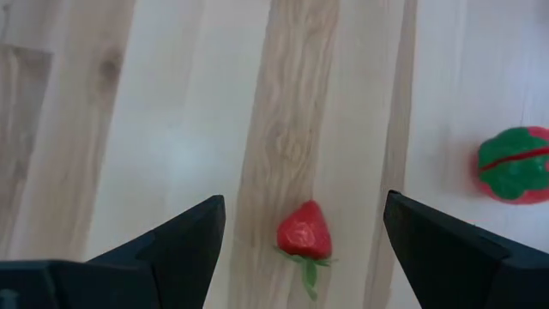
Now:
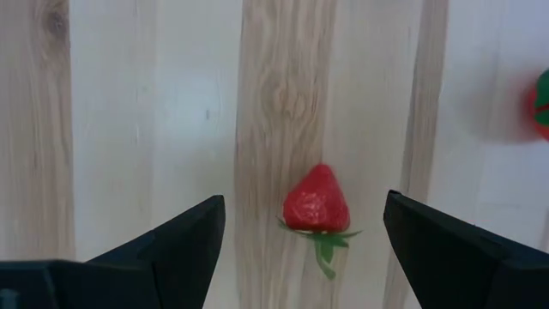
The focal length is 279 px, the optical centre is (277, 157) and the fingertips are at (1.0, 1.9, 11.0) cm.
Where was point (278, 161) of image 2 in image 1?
[275, 196]
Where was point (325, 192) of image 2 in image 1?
[313, 222]
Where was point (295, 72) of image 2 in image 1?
[295, 125]
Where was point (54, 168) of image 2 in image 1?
[81, 183]
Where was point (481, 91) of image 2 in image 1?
[438, 154]
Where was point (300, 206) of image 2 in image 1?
[292, 232]
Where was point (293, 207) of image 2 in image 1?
[286, 232]
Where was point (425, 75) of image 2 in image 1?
[395, 137]
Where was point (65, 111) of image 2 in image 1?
[102, 137]
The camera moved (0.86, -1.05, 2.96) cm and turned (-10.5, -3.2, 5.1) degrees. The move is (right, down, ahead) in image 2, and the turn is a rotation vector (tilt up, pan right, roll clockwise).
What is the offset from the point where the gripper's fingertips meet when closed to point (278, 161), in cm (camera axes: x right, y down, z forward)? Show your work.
Match in image 1: (275, 196)
Lens distortion: small
Corrected for the turn = (275, 196) rotated by (10.5, 3.2, -5.1) degrees = (292, 144)
Shift in y = 144 − 161 = -17 px
Pixels from centre = 144 − 157 = -13 px
Depth = (focal length × move down − pixels from centre × move ahead) / shift = (279 × (-1.05) − (-13) × 2.96) / (-17) = (-292.95 − (-38.48)) / (-17) = -254.47 / (-17) = 15.0 cm
Right of the camera = (x − centre x) × depth / focal length = (278 − 277) × 15.0 / 279 = 0.1 cm
Down from the camera = (y − centre y) × depth / focal length = (161 − 157) × 15.0 / 279 = 0.2 cm
Offset = (right, down, depth) − fingertips = (0.1, 0.2, 15.0) − (1.0, 1.9, 11.0) = (-0.9, -1.7, 4.0) cm
Between the fingers? no
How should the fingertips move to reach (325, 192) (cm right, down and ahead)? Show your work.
Match in image 1: (313, 222)
Lens distortion: small
Corrected for the turn = (313, 222) rotated by (10.5, 3.2, -5.1) degrees = (331, 166)
Shift in y = 166 − 192 = -26 px
Pixels from centre = 166 − 157 = 9 px
Depth = (focal length × move down − pixels from centre × move ahead) / shift = (279 × (-1.05) − 9 × 2.96) / (-26) = (-292.95 − 26.64) / (-26) = -319.59 / (-26) = 12.3 cm
Right of the camera = (x − centre x) × depth / focal length = (325 − 277) × 12.3 / 279 = 2.1 cm
Down from the camera = (y − centre y) × depth / focal length = (192 − 157) × 12.3 / 279 = 1.5 cm
Offset = (right, down, depth) − fingertips = (2.1, 1.5, 12.3) − (1.0, 1.9, 11.0) = (1.1, -0.4, 1.3) cm
Between the fingers? maybe
